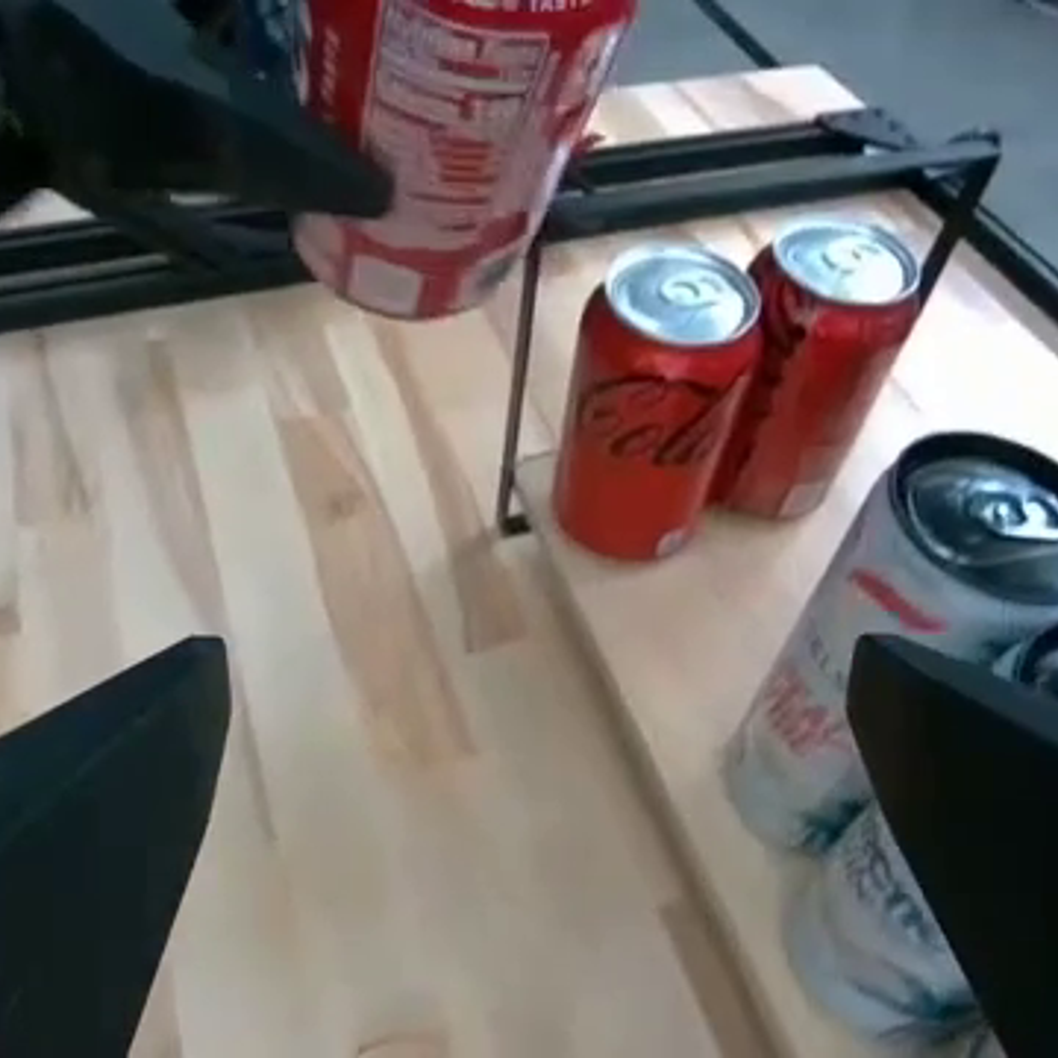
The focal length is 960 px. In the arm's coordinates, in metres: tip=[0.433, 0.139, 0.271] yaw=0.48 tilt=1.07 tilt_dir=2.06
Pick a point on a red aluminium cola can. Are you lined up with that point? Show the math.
Red aluminium cola can: pixel (454, 83)
Going straight down, the gripper lands: below the image
Gap right in the image ≈ -0.013 m
Gap up in the image ≈ 0.116 m
Image right, in the arm's axes = (cos(yaw), sin(yaw)) = (cos(0.48), sin(0.48)) = (0.887, 0.462)
Image up, in the arm's axes = (-sin(yaw), cos(yaw)) = (-0.462, 0.887)
Move = gap right × image right + gap up × image up = -0.013 × (0.887, 0.462) + 0.116 × (-0.462, 0.887) = (-0.065, 0.097) m
New position = tip + move = (0.433, 0.139) + (-0.065, 0.097) = (0.368, 0.236) m
Distance to move = √((-0.065)² + 0.097²) = 0.117 m
Lined up (within 0.02 m)? 0.117 ≥ 0.02, so no
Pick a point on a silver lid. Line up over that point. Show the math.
Silver lid: pixel (683, 295)
Going straight down, the gripper lands: below the image
Gap right in the image ≈ 0.062 m
Gap up in the image ≈ 0.219 m
Image right, in the arm's axes = (cos(yaw), sin(yaw)) = (cos(0.48), sin(0.48)) = (0.887, 0.462)
Image up, in the arm's axes = (-sin(yaw), cos(yaw)) = (-0.462, 0.887)
Move = gap right × image right + gap up × image up = 0.062 × (0.887, 0.462) + 0.219 × (-0.462, 0.887) = (-0.046, 0.223) m
New position = tip + move = (0.433, 0.139) + (-0.046, 0.223) = (0.387, 0.362) m
Distance to move = √((-0.046)² + 0.223²) = 0.228 m
Already lined up (within 0.02 m)? 0.228 ≥ 0.02, so no
